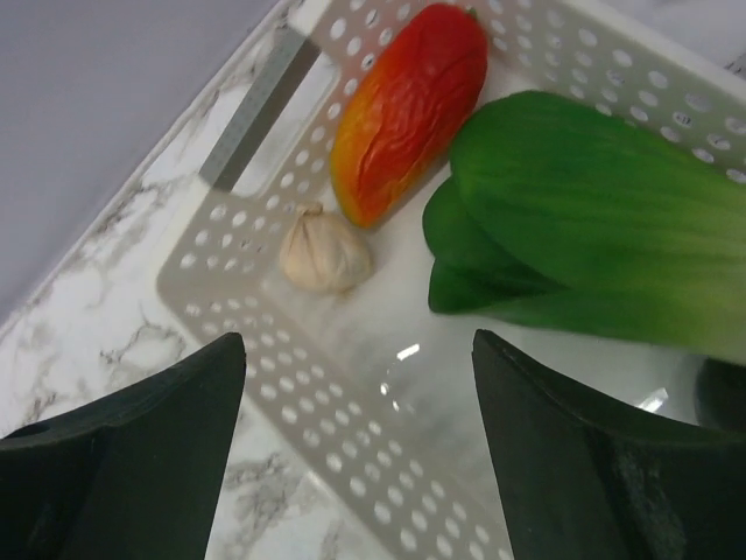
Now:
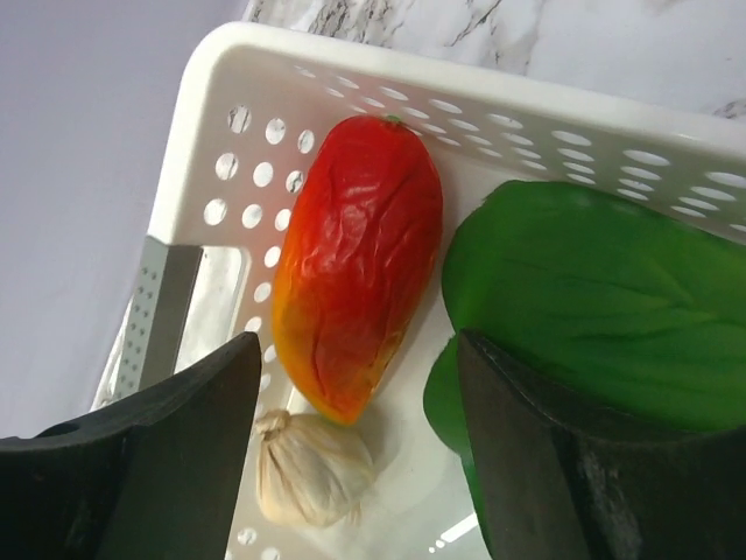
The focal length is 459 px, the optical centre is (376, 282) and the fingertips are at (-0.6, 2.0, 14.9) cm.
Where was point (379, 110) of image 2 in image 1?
[467, 3]
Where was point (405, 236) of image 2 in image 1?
[456, 91]
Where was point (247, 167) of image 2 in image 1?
[366, 8]
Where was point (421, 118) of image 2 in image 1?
[495, 13]
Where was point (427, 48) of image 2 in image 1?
out of view
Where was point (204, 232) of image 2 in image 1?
[326, 41]
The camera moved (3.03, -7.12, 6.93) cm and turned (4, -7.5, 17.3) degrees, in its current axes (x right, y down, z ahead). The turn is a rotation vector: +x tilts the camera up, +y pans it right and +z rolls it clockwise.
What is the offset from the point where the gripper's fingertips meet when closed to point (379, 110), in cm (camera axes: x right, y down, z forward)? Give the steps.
Same point in image 1: (467, 3)
Lens distortion: small
With the camera's turn undone = (467, 3) rotated by (-4, 7.5, -17.3) degrees = (443, 16)
Parallax in y = 16 − 110 = -94 px
Pixels from centre = 16 − 282 = -266 px
Depth = (focal length × move down − pixels from centre × move ahead) ÷ parallax = (459 × (-7.12) − (-266) × 6.93) ÷ (-94) = (-3268.08 − (-1843.38)) ÷ (-94) = -1424.7 ÷ (-94) = 15.2 cm
Right of the camera = (x − centre x) × depth ÷ focal length = (379 − 376) × 15.2 ÷ 459 = 0.1 cm
Down from the camera = (y − centre y) × depth ÷ focal length = (110 − 282) × 15.2 ÷ 459 = -5.7 cm
Offset = (right, down, depth) − fingertips = (0.1, -5.7, 15.2) − (-0.6, 2.0, 14.9) = (0.7, -7.7, 0.3) cm
Would closing now pinch that exact spot? no
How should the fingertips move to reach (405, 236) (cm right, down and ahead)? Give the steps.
Same point in image 1: (456, 91)
Lens distortion: small
With the camera's turn undone = (456, 91) rotated by (-4, 7.5, -17.3) degrees = (459, 99)
Parallax in y = 99 − 236 = -137 px
Pixels from centre = 99 − 282 = -183 px
Depth = (focal length × move down − pixels from centre × move ahead) ÷ parallax = (459 × (-7.12) − (-183) × 6.93) ÷ (-137) = (-3268.08 − (-1268.19)) ÷ (-137) = -1999.89 ÷ (-137) = 14.6 cm
Right of the camera = (x − centre x) × depth ÷ focal length = (405 − 376) × 14.6 ÷ 459 = 0.9 cm
Down from the camera = (y − centre y) × depth ÷ focal length = (236 − 282) × 14.6 ÷ 459 = -1.5 cm
Offset = (right, down, depth) − fingertips = (0.9, -1.5, 14.6) − (-0.6, 2.0, 14.9) = (1.5, -3.5, -0.3) cm
Would closing now pinch that exact spot? no
